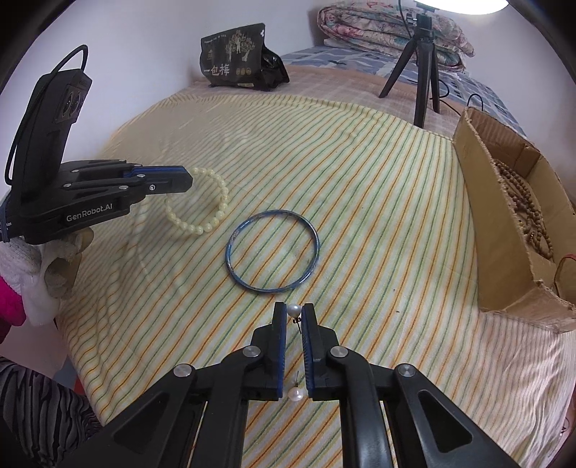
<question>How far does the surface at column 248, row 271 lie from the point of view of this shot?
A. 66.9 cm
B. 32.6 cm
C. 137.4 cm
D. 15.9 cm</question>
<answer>D.</answer>
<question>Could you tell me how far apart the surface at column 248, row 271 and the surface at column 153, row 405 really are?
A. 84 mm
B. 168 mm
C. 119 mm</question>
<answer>C.</answer>
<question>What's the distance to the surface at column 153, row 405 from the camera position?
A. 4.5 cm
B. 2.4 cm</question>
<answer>A.</answer>
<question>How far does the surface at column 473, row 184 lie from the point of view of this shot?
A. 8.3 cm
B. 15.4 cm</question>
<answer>B.</answer>
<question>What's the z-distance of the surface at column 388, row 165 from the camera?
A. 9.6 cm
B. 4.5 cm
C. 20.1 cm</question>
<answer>C.</answer>
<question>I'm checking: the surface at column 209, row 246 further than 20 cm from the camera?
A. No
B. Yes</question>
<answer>A.</answer>
